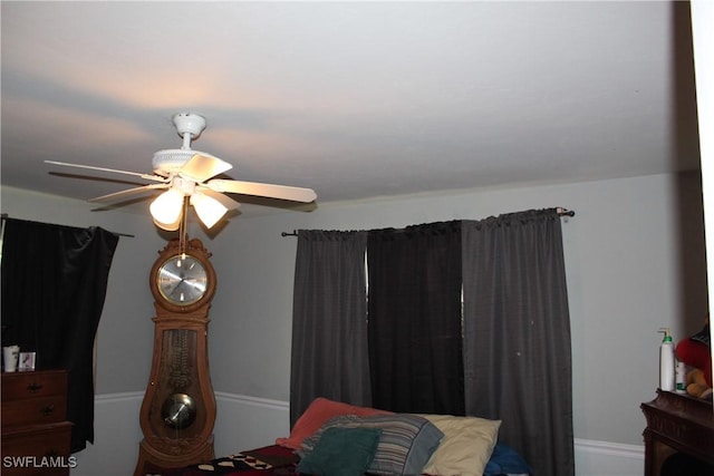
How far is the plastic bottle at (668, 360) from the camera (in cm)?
281.2
